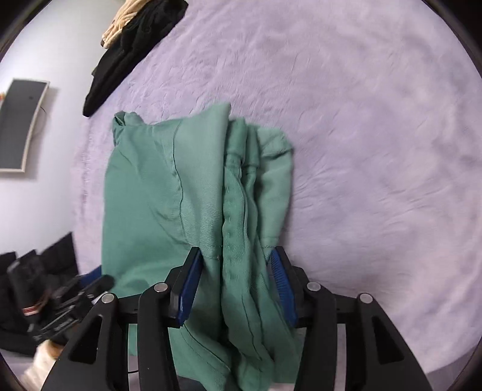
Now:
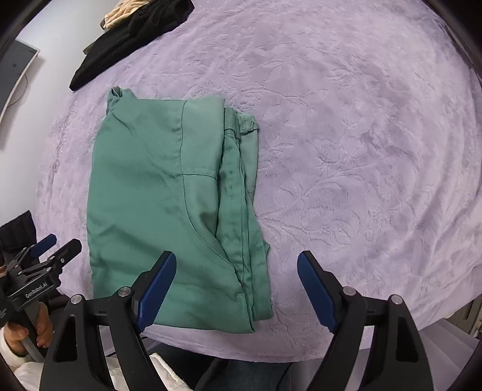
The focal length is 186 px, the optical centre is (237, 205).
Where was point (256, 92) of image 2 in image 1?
[282, 92]
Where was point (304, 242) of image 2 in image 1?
hidden
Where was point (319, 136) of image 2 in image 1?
[379, 151]
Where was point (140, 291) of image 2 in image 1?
on the gripper
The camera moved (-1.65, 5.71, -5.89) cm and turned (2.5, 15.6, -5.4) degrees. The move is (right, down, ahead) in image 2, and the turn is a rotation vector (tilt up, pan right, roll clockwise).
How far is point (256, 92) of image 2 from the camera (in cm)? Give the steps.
Match in image 1: (282, 92)
Lens distortion: too large to triangulate
Depth ≈ 23.1 cm
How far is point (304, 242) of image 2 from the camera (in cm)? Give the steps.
Match in image 1: hidden, so can't triangulate
Depth ≈ 19.8 cm
